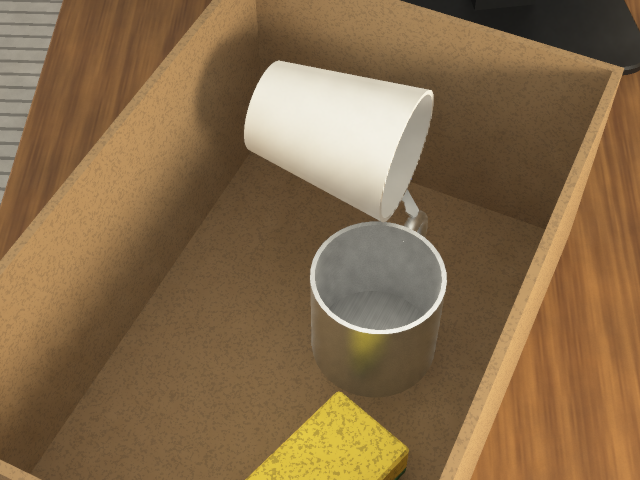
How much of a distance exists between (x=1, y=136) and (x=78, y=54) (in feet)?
3.012

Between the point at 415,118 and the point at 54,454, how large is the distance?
0.322 meters

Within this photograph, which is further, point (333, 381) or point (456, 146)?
point (456, 146)

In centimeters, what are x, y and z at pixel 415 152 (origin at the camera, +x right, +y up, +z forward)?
(6.5, 5.9, 66.8)

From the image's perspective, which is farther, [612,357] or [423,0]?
[423,0]

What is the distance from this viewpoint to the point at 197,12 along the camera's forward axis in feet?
2.931

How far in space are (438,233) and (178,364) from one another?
216 millimetres

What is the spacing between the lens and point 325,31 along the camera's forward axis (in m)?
0.687

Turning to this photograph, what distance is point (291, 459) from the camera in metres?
0.599

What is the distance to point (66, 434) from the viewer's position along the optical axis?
0.644 meters

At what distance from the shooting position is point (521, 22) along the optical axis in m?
0.868

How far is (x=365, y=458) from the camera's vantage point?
599 millimetres

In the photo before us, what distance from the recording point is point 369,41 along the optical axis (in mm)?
676

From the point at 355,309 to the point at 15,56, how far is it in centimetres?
133.9

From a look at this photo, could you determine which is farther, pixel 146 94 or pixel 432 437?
pixel 432 437

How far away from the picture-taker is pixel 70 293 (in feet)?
1.948

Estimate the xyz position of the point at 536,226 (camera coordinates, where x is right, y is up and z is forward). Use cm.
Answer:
(16.3, 1.0, 74.3)
